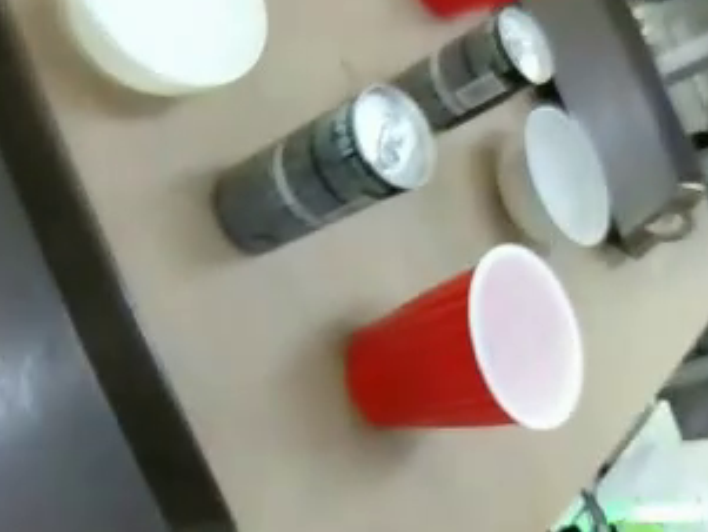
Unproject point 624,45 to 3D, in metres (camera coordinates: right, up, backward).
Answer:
(0.277, 0.223, -0.823)

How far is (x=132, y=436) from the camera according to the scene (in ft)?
1.22

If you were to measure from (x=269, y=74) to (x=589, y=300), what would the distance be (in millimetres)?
339

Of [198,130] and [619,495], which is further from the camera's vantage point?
[619,495]

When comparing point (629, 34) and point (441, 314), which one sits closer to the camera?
point (441, 314)

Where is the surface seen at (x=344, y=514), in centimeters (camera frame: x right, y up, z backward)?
(-0.5, -13.4, -44.8)

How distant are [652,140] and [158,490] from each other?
0.62 meters

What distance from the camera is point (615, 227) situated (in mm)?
717

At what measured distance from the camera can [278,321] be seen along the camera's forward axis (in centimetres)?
44.7

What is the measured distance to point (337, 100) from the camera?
0.52 metres

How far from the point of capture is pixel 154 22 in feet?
1.23

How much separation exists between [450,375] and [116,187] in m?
0.18

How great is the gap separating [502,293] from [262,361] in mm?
126

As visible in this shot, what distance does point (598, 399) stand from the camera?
0.65 meters

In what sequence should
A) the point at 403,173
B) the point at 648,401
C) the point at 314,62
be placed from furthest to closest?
1. the point at 648,401
2. the point at 314,62
3. the point at 403,173

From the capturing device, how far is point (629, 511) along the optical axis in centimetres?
90.1

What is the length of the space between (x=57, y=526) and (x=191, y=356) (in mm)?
105

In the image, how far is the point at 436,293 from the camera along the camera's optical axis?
1.420ft

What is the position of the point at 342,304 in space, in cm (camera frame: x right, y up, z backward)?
(-0.7, -2.2, -48.0)

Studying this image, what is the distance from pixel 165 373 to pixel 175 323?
44 mm

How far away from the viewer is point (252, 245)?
1.432 ft

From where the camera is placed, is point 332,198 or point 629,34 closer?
point 332,198

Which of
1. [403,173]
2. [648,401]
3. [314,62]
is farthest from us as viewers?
[648,401]
